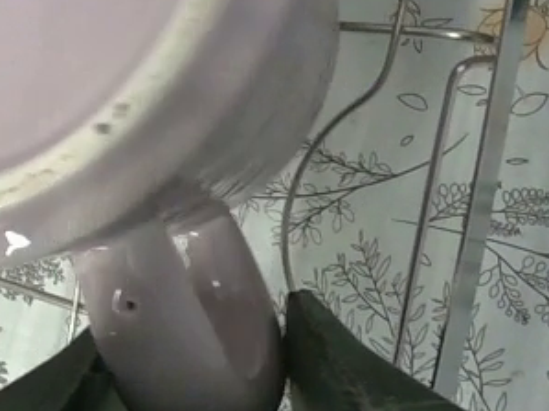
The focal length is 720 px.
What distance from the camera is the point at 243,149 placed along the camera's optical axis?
0.099 m

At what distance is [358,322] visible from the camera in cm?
21.1

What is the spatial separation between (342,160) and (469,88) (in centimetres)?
4.1

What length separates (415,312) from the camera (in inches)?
8.06

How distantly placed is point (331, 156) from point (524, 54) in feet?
0.195

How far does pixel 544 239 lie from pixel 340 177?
0.059 meters

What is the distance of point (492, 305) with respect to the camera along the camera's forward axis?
0.646 feet

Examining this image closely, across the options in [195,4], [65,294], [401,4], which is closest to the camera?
[195,4]

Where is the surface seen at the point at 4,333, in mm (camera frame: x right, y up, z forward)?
(-102, -48, 263)

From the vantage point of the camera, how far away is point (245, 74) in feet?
0.281

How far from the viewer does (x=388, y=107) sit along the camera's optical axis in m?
0.212

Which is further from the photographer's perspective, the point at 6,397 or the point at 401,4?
the point at 401,4

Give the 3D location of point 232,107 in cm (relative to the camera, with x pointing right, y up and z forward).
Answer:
(-0.5, 1.2, 8.7)

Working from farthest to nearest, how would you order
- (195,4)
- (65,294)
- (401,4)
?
1. (65,294)
2. (401,4)
3. (195,4)

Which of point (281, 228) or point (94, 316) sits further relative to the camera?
point (281, 228)

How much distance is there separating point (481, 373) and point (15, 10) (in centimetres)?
15.7

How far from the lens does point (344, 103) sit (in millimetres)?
217

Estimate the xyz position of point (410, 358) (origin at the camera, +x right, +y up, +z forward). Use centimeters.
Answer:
(3.8, -4.3, 20.4)

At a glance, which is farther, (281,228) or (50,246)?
(281,228)

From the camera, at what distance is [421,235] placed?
0.205 meters

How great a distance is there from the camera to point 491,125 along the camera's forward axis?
20.0 cm

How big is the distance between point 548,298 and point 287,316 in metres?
0.091

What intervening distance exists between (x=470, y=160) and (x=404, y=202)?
0.070ft
